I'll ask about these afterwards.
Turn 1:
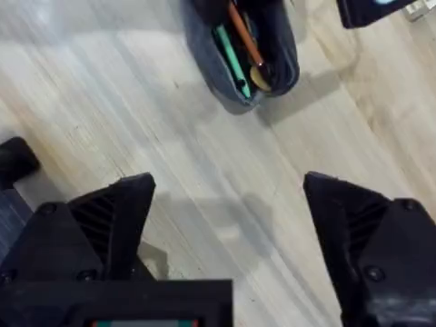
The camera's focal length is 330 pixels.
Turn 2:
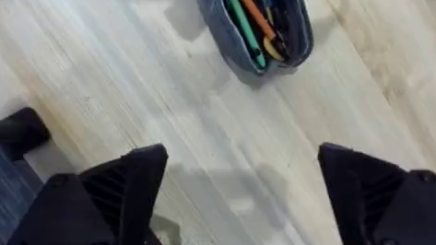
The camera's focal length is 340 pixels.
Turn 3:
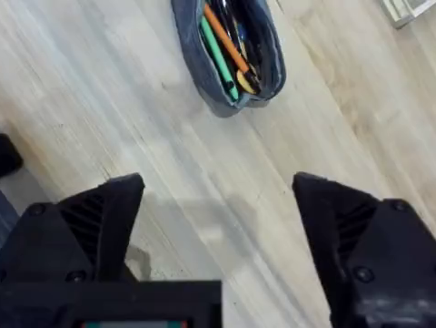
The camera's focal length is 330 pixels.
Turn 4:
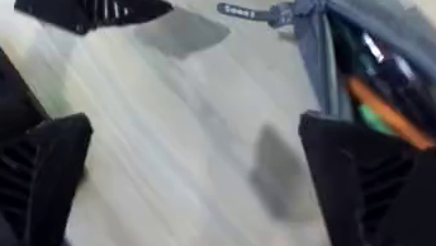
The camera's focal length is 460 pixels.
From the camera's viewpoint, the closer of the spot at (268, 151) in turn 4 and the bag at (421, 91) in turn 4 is the bag at (421, 91) in turn 4.
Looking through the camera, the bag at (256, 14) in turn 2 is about 42.2 cm away.
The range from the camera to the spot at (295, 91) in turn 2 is 47.1 cm.
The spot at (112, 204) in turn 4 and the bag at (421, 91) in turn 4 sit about 30.4 cm from each other.
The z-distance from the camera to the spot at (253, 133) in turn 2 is 46.1 cm.
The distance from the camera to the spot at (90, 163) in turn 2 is 43.2 cm.
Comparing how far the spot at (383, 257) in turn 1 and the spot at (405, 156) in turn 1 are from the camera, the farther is the spot at (405, 156) in turn 1.
